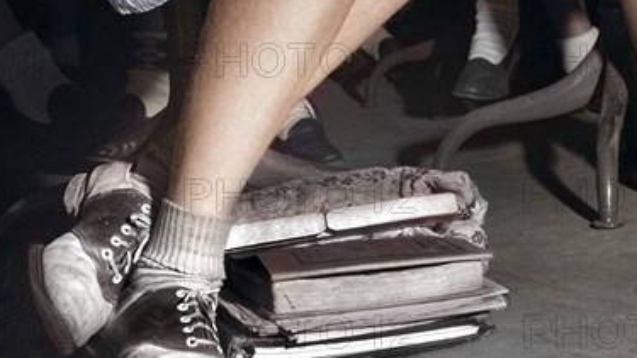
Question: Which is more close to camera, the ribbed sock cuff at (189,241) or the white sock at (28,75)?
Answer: The ribbed sock cuff

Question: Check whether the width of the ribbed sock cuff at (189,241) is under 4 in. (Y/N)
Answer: Y

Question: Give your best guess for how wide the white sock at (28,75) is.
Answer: 6.7 cm

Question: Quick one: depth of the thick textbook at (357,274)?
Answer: 182.1 cm

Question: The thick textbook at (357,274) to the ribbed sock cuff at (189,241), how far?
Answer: 17.5 cm

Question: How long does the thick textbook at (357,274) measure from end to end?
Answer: 22.3 cm

